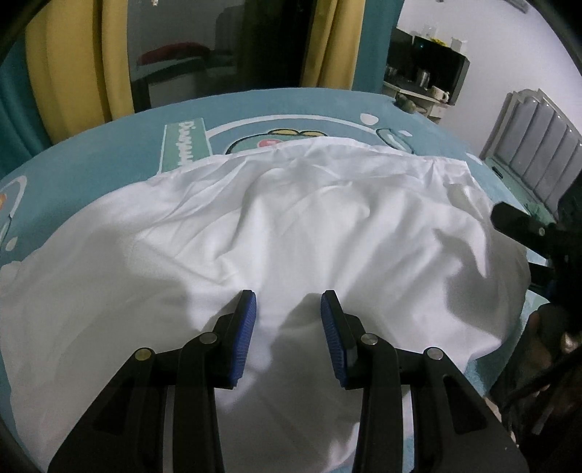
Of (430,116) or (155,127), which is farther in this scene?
(430,116)

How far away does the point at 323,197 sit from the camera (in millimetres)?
162

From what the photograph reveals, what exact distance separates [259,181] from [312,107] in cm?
25.6

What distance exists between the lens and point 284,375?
3.72 inches

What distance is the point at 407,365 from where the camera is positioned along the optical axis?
65 millimetres

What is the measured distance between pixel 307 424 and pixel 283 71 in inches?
44.64

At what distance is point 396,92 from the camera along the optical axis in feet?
2.738

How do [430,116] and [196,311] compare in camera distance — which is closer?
[196,311]

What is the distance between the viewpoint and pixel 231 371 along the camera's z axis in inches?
2.56

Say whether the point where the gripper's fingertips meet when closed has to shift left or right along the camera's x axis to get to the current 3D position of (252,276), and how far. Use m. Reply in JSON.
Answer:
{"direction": "left", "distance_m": 0.021}

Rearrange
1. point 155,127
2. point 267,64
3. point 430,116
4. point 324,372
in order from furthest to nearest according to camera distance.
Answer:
point 430,116, point 267,64, point 155,127, point 324,372

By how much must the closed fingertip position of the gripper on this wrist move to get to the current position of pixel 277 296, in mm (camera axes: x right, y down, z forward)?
(-6, -3, -9)

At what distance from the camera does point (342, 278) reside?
13.0 cm

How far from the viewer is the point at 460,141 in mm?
382

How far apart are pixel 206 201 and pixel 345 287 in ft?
0.407

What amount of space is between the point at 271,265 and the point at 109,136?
1.176ft

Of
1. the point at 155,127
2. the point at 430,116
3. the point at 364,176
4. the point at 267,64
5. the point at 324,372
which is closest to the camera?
the point at 324,372

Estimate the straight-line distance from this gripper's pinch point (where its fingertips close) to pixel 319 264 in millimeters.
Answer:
28

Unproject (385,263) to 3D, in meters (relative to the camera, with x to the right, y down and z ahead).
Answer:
(0.062, 0.016, 0.135)

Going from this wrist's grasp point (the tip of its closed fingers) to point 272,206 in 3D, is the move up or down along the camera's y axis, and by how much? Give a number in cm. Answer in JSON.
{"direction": "up", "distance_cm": 5.7}

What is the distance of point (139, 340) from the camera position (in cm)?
9.5

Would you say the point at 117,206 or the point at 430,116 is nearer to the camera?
the point at 117,206

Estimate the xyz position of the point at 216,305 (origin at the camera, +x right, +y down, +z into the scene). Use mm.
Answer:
(-39, 36, 113)

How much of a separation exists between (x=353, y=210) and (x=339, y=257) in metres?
0.041

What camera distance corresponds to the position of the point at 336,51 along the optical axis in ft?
1.915

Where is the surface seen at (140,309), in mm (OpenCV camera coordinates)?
(-85, 41, 105)

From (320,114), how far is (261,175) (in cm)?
22.0
